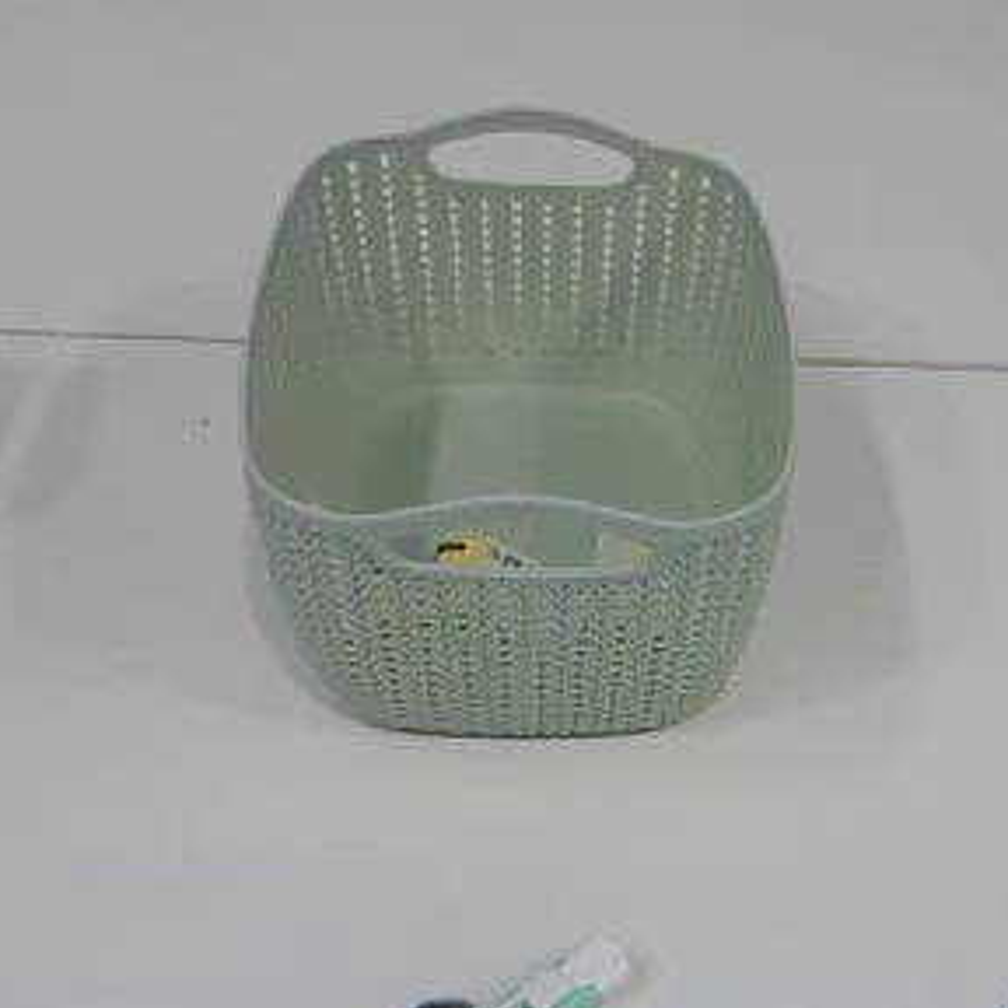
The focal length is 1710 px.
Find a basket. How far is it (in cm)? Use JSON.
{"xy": [519, 393], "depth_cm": 62.9}
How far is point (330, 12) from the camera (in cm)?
85.1
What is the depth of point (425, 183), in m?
0.583
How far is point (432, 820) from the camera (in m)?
0.482
